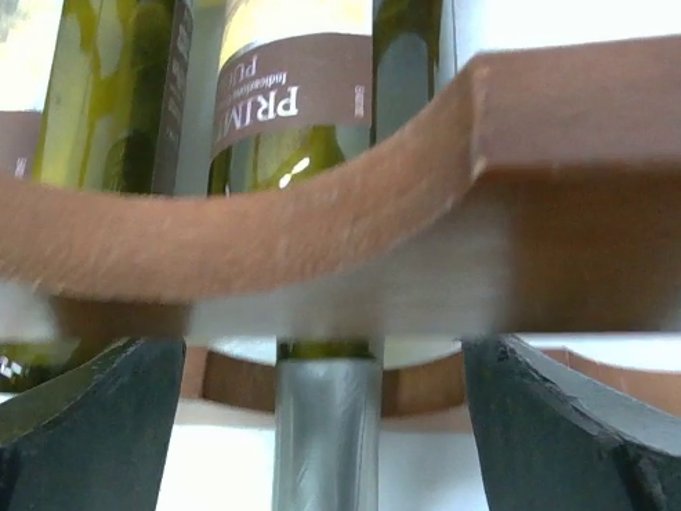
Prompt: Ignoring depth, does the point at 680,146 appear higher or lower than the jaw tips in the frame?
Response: Higher.

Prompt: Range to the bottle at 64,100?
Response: 17 centimetres.

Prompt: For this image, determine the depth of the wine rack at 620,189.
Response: 5 centimetres.

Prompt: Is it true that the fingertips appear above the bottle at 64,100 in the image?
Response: No.

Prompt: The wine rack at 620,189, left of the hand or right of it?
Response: Right.

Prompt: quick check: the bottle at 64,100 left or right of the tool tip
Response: Left.

